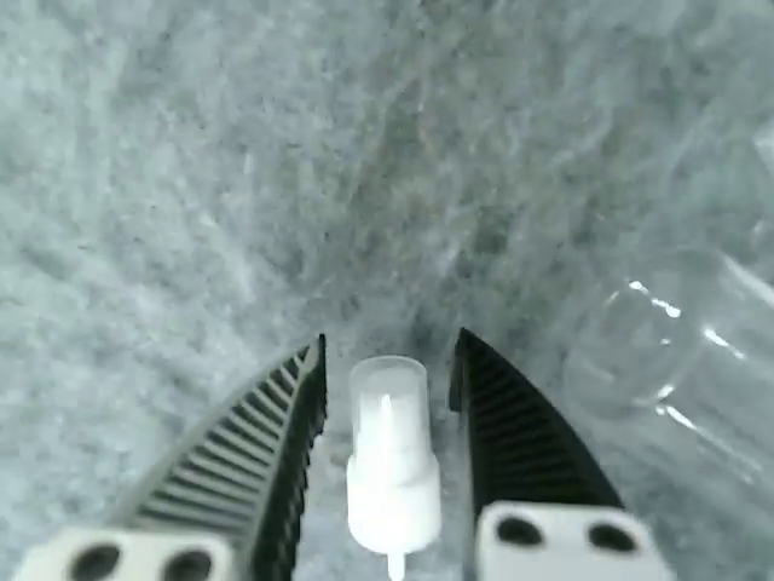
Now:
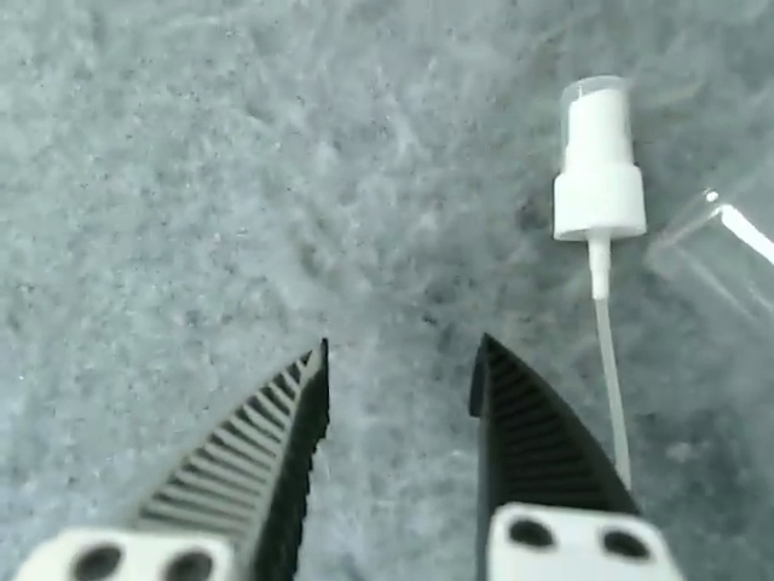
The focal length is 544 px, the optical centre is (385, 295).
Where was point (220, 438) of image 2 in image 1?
on the gripper
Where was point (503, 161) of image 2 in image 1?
[383, 272]
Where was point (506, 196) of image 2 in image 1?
[395, 313]
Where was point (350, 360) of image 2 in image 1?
hidden
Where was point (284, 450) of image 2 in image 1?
on the gripper
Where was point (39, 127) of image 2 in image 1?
out of view
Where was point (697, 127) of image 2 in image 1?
[607, 194]
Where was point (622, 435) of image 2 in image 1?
hidden
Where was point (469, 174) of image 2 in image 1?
[346, 294]
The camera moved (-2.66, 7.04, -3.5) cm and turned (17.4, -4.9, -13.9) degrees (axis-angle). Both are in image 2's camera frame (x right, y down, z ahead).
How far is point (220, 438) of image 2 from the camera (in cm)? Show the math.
In image 1: it moves with the camera, so can't triangulate
Estimated depth ≈ 9.6 cm
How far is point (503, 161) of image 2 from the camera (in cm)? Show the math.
In image 1: (383, 272)
Lens distortion: small
Without the rotation = (383, 272) rotated by (-17.4, 4.9, 13.9) degrees = (415, 445)
Disparity in y = 445 - 161 = 284 px
Pixels from centre = 445 - 295 = 150 px
Depth = (focal length × move down - pixels from centre × move ahead) / disparity = (544 × 7.04 - 150 × (-3.5)) / 284 = (3829.76 - (-525)) / 284 = 4354.76 / 284 = 15.3 cm
